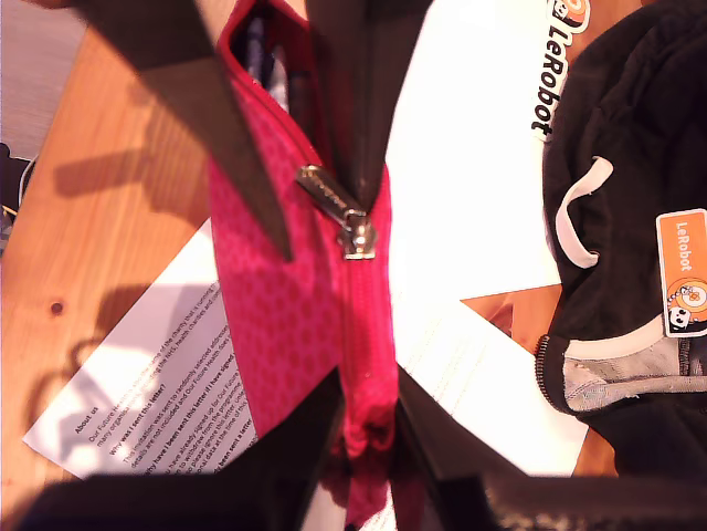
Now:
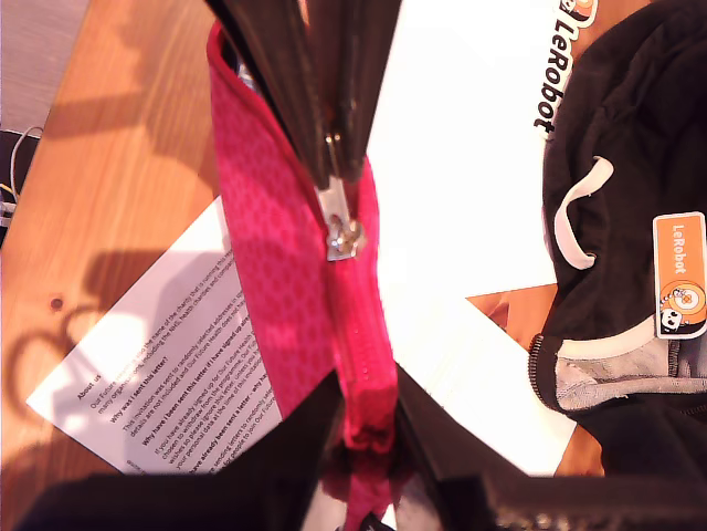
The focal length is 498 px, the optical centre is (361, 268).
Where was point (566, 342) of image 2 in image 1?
[573, 342]
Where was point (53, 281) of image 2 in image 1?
[53, 286]
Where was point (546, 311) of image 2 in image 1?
[551, 311]
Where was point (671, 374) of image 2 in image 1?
[682, 373]
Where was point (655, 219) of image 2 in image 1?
[658, 218]
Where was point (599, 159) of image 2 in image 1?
[598, 159]
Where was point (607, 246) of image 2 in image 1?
[610, 244]
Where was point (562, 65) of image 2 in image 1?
[558, 70]
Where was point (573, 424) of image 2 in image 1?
[585, 427]
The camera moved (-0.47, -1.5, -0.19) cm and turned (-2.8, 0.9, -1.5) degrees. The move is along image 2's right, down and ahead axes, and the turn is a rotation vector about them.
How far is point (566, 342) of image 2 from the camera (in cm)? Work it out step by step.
Match in image 1: (573, 342)
Lens distortion: small
With the camera's turn undone = (573, 342) rotated by (2.8, -0.9, 1.5) degrees = (561, 322)
Parallax in y = 322 - 342 = -20 px
Pixels from centre = 322 - 268 = 54 px
Depth = (focal length * move down - pixels from centre * move ahead) / parallax = (498 * (-1.5) - 54 * (-0.19)) / (-20) = (-747 - (-10.26)) / (-20) = -736.74 / (-20) = 36.8 cm
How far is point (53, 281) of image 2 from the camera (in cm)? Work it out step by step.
Match in image 1: (53, 286)
Lens distortion: small
With the camera's turn undone = (53, 286) rotated by (2.8, -0.9, 1.5) degrees = (42, 253)
Parallax in y = 253 - 281 = -28 px
Pixels from centre = 253 - 268 = -15 px
Depth = (focal length * move down - pixels from centre * move ahead) / parallax = (498 * (-1.5) - (-15) * (-0.19)) / (-28) = (-747 - 2.85) / (-28) = -749.85 / (-28) = 26.8 cm
